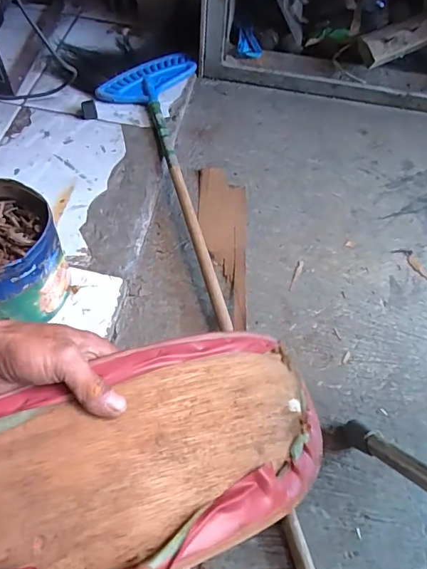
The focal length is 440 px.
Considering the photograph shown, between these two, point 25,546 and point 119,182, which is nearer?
point 25,546

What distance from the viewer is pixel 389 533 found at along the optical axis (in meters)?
0.54

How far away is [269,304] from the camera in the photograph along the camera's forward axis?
0.65m

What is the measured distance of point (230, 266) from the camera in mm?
668

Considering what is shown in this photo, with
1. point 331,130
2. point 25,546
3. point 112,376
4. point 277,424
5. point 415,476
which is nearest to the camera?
point 25,546

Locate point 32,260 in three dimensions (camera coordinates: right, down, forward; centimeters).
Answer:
(-20.3, -2.8, 47.7)

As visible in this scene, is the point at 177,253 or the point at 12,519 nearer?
the point at 12,519

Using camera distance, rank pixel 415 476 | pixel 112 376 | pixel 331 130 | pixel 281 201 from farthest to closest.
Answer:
pixel 331 130
pixel 281 201
pixel 415 476
pixel 112 376

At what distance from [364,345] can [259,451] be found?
30.4 centimetres

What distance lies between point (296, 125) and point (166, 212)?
30.9cm

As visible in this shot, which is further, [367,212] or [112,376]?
[367,212]

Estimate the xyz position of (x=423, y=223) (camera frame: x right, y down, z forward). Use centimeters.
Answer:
(33.5, -10.1, 72.3)

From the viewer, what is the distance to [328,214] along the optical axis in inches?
28.48

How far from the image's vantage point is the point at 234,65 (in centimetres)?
85.0

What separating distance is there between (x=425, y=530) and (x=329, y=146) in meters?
0.58

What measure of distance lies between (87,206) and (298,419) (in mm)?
452

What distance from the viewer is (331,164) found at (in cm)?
77.5

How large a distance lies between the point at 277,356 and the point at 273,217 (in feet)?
1.02

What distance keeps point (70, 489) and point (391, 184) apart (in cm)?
67.4

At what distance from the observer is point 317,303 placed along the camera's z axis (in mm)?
655

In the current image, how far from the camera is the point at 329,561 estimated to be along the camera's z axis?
1.712ft

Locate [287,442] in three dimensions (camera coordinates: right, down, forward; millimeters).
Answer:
(62, 133, 403)

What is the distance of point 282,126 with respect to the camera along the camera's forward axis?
806mm
